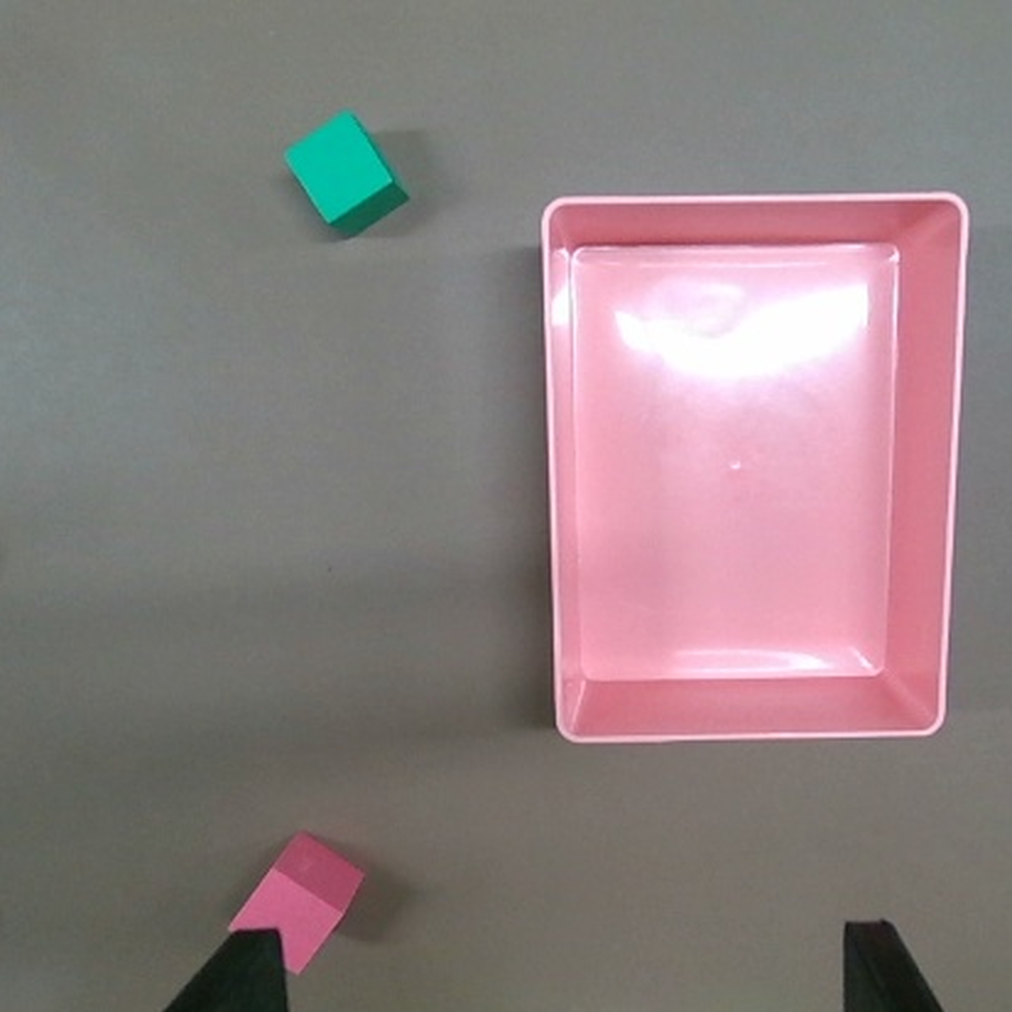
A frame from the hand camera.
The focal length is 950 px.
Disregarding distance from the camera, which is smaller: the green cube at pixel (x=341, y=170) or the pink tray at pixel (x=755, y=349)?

the green cube

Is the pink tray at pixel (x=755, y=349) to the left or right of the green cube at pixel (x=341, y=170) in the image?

right

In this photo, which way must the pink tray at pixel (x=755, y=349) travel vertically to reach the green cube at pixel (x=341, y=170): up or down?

up

